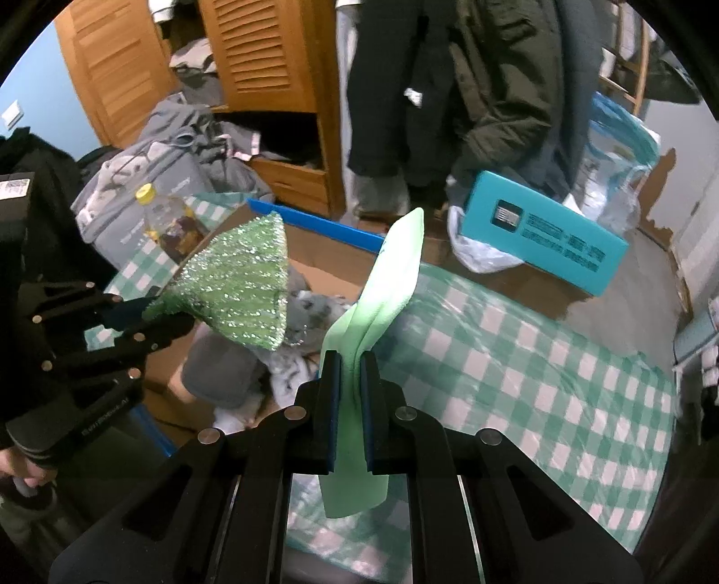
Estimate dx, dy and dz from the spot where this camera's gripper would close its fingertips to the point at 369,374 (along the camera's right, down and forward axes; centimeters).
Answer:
(0.7, -0.5, -2.9)

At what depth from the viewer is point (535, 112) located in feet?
0.95

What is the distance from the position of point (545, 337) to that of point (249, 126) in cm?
113.4

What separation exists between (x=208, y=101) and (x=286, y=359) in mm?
1092

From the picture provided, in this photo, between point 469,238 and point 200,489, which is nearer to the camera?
point 200,489

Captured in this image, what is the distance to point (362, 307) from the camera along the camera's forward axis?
0.417 ft

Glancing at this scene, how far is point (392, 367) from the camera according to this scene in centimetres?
31.7

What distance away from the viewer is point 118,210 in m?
0.44

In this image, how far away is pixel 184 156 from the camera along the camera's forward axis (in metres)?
0.53

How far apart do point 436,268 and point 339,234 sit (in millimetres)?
153

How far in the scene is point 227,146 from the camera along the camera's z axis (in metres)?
0.86

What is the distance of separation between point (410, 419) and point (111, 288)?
2.095 ft

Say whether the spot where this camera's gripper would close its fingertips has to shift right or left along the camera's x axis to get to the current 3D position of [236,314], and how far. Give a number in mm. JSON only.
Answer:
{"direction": "left", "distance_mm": 69}

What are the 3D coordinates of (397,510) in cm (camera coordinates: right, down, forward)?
(5.4, 24.2, 23.1)

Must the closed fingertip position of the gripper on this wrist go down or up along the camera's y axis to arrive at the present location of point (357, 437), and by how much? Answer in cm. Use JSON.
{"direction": "down", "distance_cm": 2.9}

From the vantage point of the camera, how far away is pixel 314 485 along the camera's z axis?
9.71 inches

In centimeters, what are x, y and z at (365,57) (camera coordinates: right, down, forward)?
(3.2, -44.9, 39.3)

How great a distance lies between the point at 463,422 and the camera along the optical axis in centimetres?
28.4

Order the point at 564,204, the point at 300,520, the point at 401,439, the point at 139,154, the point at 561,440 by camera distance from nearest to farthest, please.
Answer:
the point at 401,439 → the point at 300,520 → the point at 561,440 → the point at 564,204 → the point at 139,154

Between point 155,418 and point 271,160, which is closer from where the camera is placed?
point 155,418

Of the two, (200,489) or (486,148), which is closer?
(200,489)

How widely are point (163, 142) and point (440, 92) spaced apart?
680 mm

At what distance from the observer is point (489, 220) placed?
0.45m

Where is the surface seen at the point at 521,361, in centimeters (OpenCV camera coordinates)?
(23.3, 9.6, 31.1)

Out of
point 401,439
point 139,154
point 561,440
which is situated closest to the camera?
point 401,439

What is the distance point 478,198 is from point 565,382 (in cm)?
33.9

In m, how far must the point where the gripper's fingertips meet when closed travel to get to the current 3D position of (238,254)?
0.10
